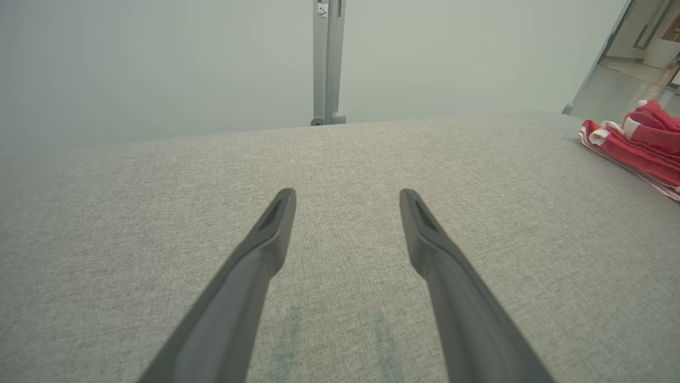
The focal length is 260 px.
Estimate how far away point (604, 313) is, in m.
0.156
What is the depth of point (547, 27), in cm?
74.1
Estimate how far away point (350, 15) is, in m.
0.570
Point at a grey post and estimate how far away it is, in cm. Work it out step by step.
Location: (328, 61)
Endpoints: (313, 63), (341, 63)
Size in the image = 341 - 313 = 28 px
Physical size ≈ 6.9 cm
Distance from the camera = focal length × physical size / size in the image = 260 × 6.9 / 28 = 64.1 cm
